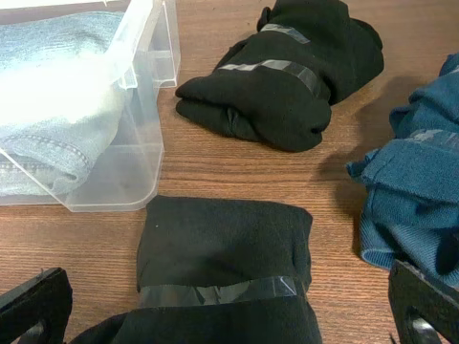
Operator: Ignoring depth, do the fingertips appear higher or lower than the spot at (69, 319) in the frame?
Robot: Higher.
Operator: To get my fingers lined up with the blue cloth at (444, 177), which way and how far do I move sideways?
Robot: 13.7 centimeters right.
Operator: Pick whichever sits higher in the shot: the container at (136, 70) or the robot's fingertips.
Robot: The container at (136, 70).
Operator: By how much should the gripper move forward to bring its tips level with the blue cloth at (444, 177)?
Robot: 9.7 centimeters.
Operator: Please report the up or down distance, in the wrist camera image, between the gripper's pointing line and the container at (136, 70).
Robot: 5.0 centimeters up.
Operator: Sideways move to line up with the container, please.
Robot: 4.7 centimeters left.
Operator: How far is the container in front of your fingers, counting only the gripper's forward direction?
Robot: 11.2 centimeters.
